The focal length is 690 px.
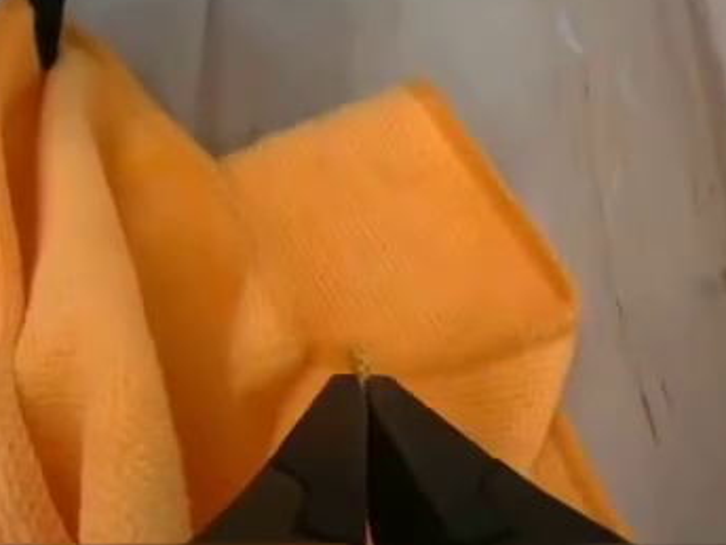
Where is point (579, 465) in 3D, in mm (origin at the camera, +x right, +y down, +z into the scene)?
(44, 39, 142)

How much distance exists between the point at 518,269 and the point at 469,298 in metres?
0.013

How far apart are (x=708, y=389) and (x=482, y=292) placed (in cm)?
5.1

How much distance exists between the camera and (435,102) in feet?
0.580

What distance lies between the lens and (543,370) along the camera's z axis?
14.8 centimetres

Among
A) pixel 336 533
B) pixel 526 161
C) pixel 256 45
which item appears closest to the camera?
pixel 336 533

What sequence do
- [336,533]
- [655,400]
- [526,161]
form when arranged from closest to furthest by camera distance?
[336,533]
[655,400]
[526,161]

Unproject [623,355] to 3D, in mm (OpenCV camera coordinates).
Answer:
(57, 18, 155)

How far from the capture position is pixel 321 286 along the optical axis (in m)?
0.162

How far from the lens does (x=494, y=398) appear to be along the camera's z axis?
14.7 centimetres

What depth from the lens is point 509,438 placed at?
0.470ft

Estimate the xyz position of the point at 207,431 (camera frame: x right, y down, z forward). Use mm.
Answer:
(-34, 35, 147)

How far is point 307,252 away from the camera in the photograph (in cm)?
16.6

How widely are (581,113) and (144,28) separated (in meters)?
0.134

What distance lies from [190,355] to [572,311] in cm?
8.5

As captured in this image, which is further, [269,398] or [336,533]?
[269,398]

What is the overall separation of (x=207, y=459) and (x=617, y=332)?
94 millimetres

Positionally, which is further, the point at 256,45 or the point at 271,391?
the point at 256,45

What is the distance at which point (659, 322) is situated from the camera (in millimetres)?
156

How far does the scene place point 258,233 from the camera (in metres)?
0.169

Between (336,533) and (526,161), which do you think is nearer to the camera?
(336,533)

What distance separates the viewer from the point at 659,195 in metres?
0.166

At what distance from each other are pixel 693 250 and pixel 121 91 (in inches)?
5.92
